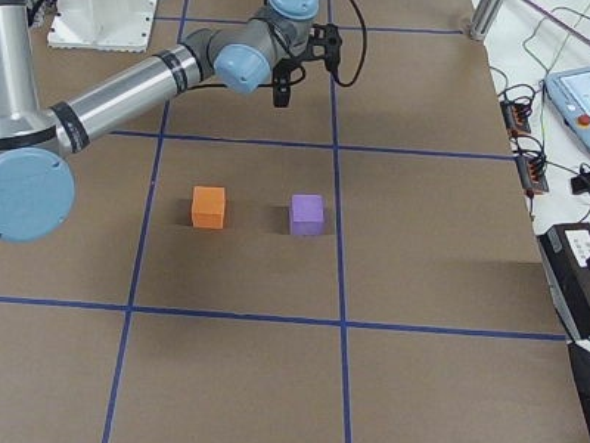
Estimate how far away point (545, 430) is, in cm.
90.2
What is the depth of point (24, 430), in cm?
90.3
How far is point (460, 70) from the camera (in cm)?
136.9
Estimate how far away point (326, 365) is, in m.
0.96
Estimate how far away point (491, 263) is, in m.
1.07
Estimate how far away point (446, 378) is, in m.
0.95
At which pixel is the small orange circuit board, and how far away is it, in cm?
(516, 115), 137.7 cm
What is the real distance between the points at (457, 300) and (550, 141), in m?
0.59
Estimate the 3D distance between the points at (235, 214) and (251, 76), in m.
0.41
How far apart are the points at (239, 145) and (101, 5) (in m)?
0.52
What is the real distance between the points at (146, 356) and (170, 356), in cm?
4.2
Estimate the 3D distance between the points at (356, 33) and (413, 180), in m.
0.47
